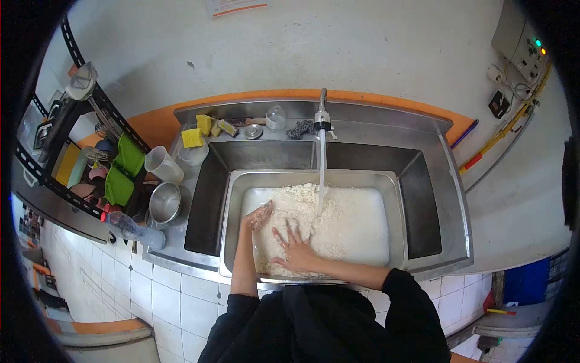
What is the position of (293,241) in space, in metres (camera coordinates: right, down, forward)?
(-0.003, 0.167, 0.515)

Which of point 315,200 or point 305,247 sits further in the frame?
point 315,200

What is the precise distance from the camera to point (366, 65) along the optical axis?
1.840 ft

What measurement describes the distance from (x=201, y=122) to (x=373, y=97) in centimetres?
80.3

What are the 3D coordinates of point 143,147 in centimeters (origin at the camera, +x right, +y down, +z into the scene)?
(-68.5, -15.8, 62.6)

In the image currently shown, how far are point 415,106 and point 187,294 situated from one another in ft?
6.83

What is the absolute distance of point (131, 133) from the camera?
0.54 meters

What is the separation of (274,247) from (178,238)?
0.41m

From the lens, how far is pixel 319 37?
0.47 metres

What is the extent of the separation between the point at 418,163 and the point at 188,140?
1.12 m

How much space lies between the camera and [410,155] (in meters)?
0.85

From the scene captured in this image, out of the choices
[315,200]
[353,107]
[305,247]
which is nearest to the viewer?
[305,247]

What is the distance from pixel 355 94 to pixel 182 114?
2.936 ft

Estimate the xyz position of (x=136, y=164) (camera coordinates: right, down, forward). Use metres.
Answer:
(-0.661, -0.075, 0.565)

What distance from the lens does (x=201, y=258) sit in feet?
1.90

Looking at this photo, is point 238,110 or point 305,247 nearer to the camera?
point 305,247

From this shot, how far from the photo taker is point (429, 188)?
2.243ft

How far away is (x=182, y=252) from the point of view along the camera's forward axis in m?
0.58

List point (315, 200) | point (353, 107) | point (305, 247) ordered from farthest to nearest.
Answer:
1. point (353, 107)
2. point (315, 200)
3. point (305, 247)

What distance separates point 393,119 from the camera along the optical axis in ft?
2.62

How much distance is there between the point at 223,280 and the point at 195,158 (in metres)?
0.52

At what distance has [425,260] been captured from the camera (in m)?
0.54
